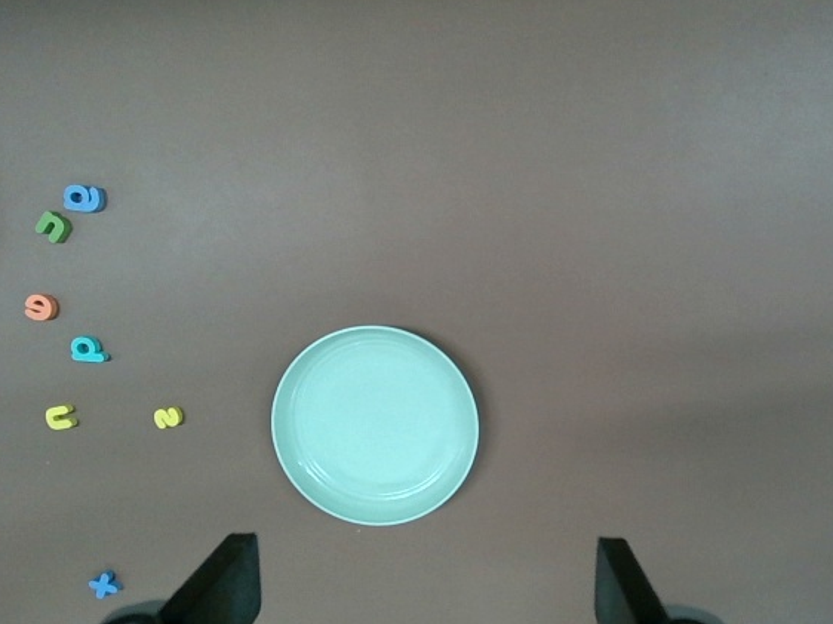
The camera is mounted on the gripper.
Along the gripper's pointing direction, the blue plate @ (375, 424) lies ahead of the fingertips by 400 mm.
To reach the blue plate, the hand has to go left.
